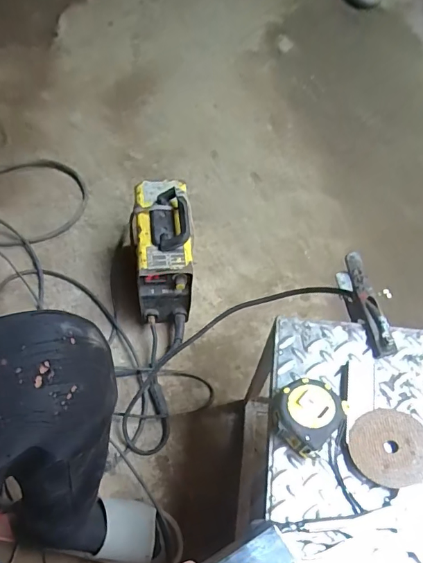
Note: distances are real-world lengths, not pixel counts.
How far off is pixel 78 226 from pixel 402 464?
882 millimetres

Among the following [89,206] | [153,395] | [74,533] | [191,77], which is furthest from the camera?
[191,77]

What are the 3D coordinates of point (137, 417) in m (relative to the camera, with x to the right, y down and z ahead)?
(-0.144, 0.269, 0.822)

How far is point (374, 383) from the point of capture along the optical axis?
1.936 ft

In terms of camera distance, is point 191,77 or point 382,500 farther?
point 191,77

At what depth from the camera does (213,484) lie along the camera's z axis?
758 millimetres

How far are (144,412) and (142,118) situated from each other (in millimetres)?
874

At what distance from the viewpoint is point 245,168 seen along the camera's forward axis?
1263 mm

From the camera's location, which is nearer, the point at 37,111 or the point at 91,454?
the point at 91,454

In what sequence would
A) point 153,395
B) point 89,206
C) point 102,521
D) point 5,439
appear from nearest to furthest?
point 5,439, point 102,521, point 153,395, point 89,206

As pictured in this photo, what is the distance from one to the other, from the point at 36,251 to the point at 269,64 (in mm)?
871

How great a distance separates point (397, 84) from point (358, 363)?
108.9 cm

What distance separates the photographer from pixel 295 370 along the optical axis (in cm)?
59.7

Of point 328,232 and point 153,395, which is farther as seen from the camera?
point 328,232

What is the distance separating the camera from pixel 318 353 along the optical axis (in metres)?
0.617

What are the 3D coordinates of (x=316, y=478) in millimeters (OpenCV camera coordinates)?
(128, 240, 508)

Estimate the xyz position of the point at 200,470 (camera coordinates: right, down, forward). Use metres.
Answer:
(-0.020, 0.359, 0.779)

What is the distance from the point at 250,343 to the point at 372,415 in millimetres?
420

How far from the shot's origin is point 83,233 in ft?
3.604

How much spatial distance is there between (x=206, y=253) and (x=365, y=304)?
488mm

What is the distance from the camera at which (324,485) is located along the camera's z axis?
1.648 ft

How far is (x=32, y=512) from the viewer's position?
485 millimetres

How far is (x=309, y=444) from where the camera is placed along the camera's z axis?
49.9 centimetres
